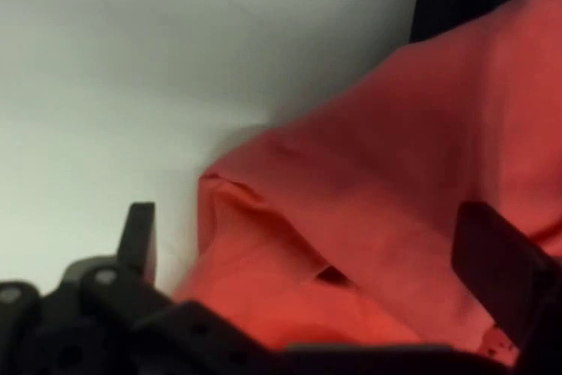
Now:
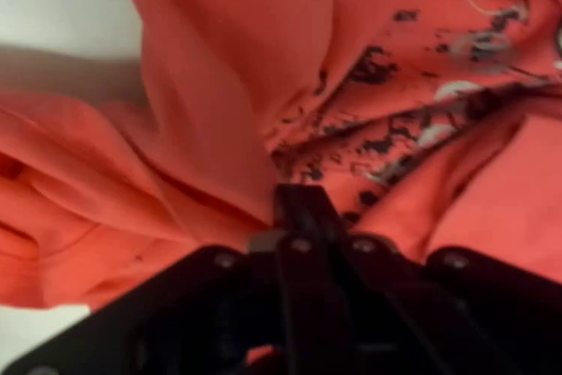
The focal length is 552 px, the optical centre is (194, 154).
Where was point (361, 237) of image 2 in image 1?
on the gripper
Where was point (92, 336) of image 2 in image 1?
on the gripper
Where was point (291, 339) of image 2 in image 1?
on the gripper
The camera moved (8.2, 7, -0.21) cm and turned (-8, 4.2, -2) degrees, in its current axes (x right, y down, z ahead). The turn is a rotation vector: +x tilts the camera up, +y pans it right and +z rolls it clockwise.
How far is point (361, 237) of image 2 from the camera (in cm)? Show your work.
In image 1: it moves with the camera, so can't triangulate
Estimated depth ≈ 13.0 cm
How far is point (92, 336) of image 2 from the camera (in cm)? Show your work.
In image 1: it moves with the camera, so can't triangulate
Estimated depth ≈ 9.6 cm
